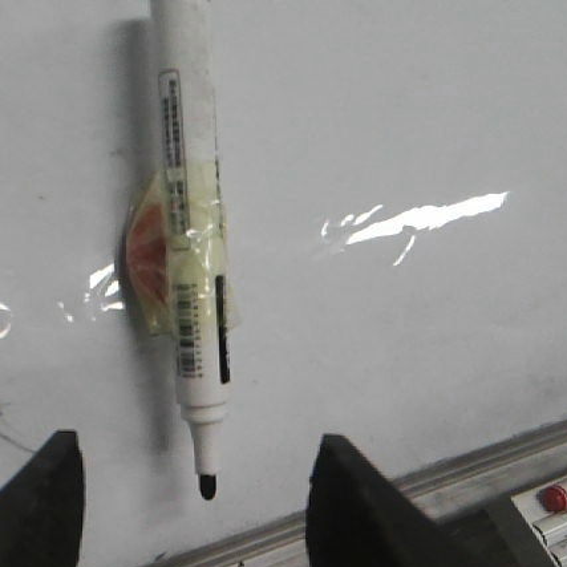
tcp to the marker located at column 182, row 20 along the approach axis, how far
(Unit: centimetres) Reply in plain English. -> Moving straight along its axis, the tool tip reaches the level of the marker located at column 182, row 20 after 9.1 centimeters.
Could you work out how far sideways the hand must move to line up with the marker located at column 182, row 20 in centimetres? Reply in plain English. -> The arm's lateral step to align the jaws with the marker located at column 182, row 20 is 0.4 centimeters to the left.
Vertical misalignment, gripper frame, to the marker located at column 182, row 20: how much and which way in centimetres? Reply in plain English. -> In the end effector frame, the vertical misalignment between the approach axis and the marker located at column 182, row 20 is 7.8 centimeters up.
